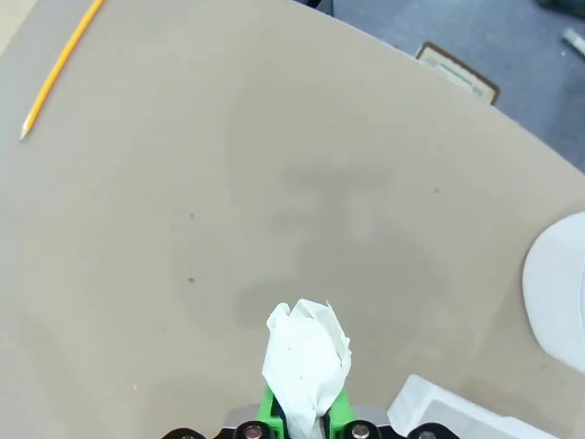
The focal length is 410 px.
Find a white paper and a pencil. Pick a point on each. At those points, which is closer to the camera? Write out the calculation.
White paper: at (307, 360), depth ≈ 12.4 cm
Pencil: at (90, 11), depth ≈ 29.6 cm
Comparison: 12.4 < 29.6
Closer: white paper
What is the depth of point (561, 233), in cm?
28.8
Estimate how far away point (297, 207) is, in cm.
32.1
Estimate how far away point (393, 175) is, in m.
0.320
